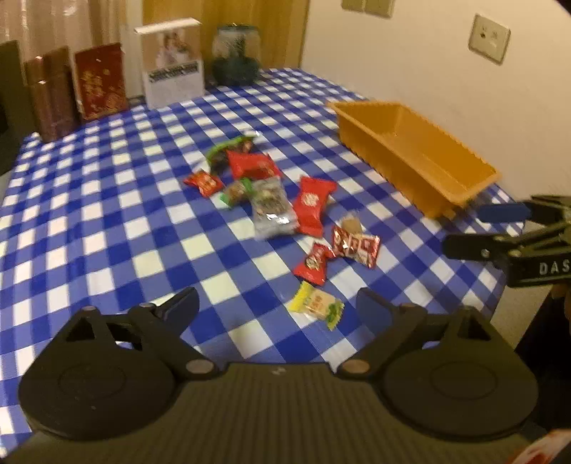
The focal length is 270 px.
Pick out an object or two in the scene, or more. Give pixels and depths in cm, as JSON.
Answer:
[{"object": "snacks", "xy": [271, 211], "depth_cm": 27.7}]

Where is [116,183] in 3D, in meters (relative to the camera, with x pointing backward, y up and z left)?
(-0.317, 0.057, 0.223)

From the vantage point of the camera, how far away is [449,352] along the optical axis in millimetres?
57

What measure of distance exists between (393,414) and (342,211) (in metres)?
0.286

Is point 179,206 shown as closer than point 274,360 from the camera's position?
No

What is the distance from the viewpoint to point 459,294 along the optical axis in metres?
0.240

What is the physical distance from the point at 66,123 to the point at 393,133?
0.691 m

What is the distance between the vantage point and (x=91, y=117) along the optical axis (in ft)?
1.442

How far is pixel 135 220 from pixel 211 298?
13.7 cm

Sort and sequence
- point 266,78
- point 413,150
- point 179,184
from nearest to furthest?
point 179,184 < point 413,150 < point 266,78

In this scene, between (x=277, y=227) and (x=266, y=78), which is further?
(x=266, y=78)

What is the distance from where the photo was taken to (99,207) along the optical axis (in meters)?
0.283

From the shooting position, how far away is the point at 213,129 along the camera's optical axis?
1.438ft

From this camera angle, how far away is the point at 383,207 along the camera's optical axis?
0.330m

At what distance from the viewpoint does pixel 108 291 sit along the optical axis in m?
0.209

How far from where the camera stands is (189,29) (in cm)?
41.1

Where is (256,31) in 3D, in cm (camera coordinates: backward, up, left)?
(-51.9, 46.7, 5.0)

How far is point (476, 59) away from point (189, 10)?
2.196ft
